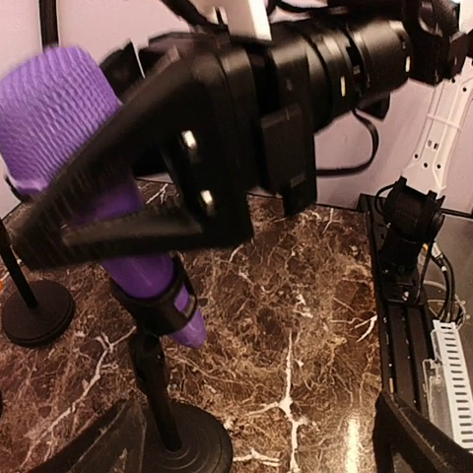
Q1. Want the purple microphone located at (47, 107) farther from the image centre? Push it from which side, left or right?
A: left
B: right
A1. B: right

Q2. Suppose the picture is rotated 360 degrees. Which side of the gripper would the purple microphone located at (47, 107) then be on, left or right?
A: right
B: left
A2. B: left

